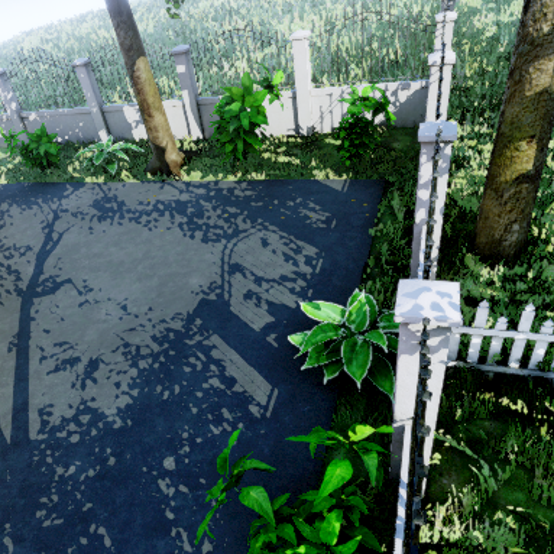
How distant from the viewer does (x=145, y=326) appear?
24.8 ft

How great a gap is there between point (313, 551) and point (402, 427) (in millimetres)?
1362

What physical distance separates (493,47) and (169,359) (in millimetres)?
15446

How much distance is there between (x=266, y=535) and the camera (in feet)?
11.5

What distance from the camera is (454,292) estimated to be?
348 centimetres

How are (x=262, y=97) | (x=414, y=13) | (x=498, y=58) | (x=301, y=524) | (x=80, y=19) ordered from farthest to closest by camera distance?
(x=80, y=19)
(x=414, y=13)
(x=498, y=58)
(x=262, y=97)
(x=301, y=524)

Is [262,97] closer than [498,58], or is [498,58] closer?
[262,97]

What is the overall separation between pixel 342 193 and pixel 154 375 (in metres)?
5.98

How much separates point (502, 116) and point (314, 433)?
514 centimetres

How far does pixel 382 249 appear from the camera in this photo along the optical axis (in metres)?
8.36

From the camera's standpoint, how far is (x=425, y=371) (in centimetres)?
239

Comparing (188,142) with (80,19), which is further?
(80,19)

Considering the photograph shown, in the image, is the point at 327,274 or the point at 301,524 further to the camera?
the point at 327,274

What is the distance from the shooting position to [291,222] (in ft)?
31.9

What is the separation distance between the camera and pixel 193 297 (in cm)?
806

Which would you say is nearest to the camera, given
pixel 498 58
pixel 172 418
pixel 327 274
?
pixel 172 418

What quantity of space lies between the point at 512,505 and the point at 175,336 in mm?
4938

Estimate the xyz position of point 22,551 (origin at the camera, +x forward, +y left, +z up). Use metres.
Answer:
(4.68, 2.80, -3.03)

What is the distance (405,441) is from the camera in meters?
4.00

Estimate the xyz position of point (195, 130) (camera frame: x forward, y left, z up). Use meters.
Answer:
(14.00, 2.46, 4.31)

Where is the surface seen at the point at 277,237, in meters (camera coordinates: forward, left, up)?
(9.30, 0.03, 0.75)

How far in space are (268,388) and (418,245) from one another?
295 centimetres

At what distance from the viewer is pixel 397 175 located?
1047cm
